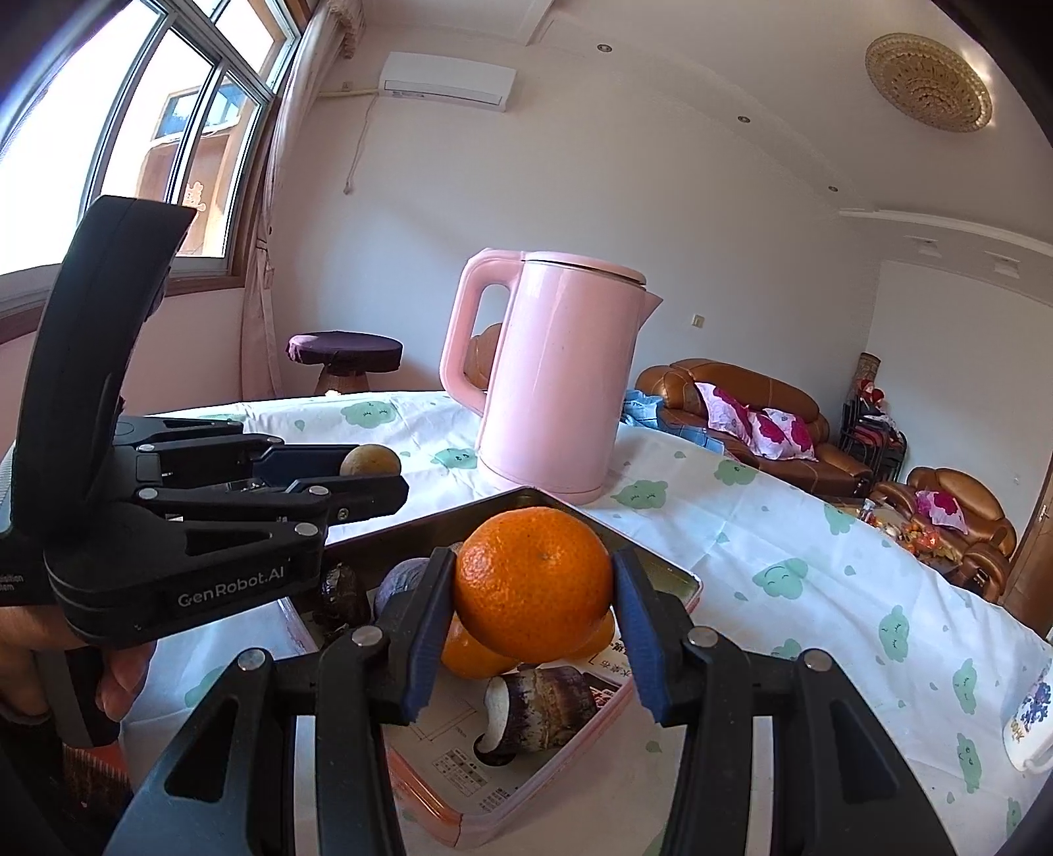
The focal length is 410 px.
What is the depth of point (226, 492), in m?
0.10
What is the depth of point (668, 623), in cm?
8.1
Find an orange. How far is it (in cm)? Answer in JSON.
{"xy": [532, 581], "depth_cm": 10.0}
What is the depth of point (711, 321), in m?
2.71
